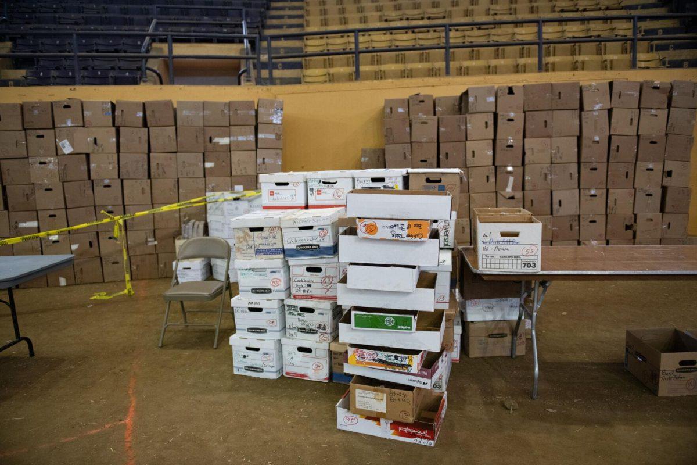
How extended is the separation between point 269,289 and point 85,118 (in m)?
3.89

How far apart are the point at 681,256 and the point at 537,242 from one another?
105 cm

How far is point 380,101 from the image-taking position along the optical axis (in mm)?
6164

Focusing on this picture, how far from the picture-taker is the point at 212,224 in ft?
18.7

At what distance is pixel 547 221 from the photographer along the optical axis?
18.4ft

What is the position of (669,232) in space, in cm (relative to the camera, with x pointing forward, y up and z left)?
(567, 0, -384)

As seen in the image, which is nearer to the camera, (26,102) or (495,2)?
(26,102)

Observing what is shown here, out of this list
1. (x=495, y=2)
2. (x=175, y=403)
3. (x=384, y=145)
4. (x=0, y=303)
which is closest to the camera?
(x=175, y=403)

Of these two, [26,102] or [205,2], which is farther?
[205,2]

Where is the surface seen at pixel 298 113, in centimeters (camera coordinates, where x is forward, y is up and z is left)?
(627, 158, 66)

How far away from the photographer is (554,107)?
546 cm

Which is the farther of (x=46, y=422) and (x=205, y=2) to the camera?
(x=205, y=2)

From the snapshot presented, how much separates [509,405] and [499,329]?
73 centimetres

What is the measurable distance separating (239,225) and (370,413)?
1444 millimetres

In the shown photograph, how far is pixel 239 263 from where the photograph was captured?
3.12 metres

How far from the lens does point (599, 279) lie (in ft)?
8.45

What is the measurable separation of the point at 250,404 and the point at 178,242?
3090 millimetres

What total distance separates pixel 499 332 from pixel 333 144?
12.2 ft

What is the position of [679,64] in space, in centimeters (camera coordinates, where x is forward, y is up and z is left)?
(770, 273, -538)

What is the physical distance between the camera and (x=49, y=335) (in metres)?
4.04

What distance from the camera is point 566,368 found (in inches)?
123

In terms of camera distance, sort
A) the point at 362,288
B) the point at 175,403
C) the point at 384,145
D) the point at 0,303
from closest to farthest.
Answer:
the point at 362,288, the point at 175,403, the point at 0,303, the point at 384,145

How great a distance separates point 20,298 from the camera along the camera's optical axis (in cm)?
521
